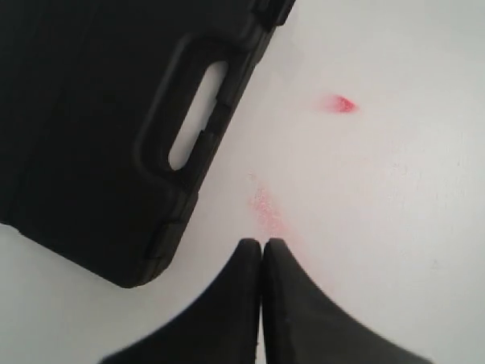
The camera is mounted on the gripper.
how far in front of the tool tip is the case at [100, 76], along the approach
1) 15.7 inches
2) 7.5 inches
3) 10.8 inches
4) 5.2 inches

2

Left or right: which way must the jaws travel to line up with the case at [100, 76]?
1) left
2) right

1

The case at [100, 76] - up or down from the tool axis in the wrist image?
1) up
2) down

1

